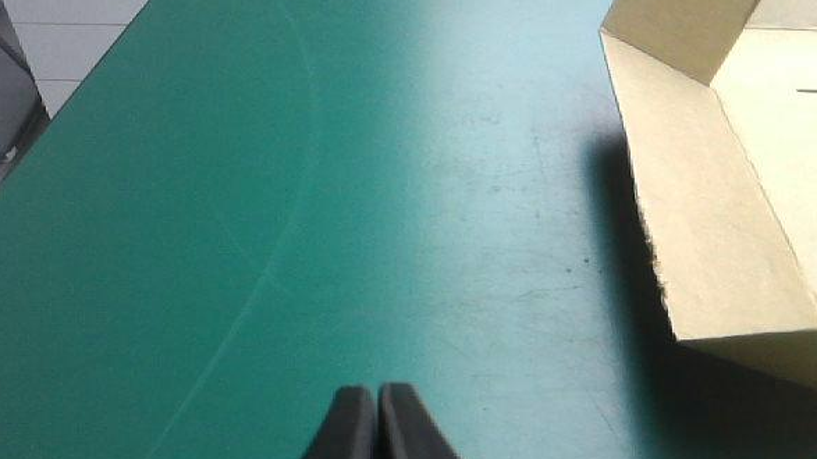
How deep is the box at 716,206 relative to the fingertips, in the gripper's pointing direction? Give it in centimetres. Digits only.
24.8
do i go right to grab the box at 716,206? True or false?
true
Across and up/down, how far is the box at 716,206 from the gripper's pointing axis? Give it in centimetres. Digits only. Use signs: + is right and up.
[18.3, -3.4]
